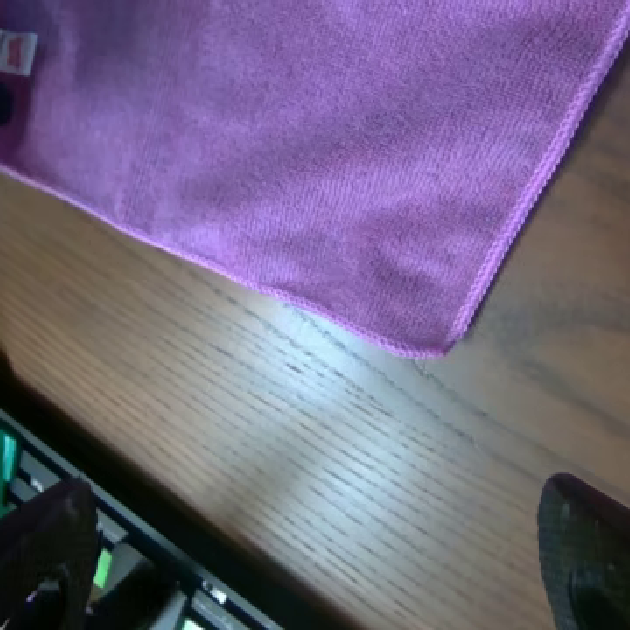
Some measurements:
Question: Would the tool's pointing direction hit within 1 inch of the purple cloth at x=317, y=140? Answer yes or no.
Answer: No.

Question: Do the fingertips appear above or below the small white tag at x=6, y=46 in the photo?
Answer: In the photo, the fingertips are below the small white tag at x=6, y=46.

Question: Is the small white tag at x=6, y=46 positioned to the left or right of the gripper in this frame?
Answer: I'd say left.

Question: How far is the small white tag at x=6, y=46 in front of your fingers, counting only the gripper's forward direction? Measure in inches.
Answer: It's 8.8 inches.

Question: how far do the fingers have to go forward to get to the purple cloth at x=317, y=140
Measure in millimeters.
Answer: The purple cloth at x=317, y=140 is 156 millimeters ahead.

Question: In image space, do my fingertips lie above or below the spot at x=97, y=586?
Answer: The fingertips appear above the spot at x=97, y=586 in the photo.

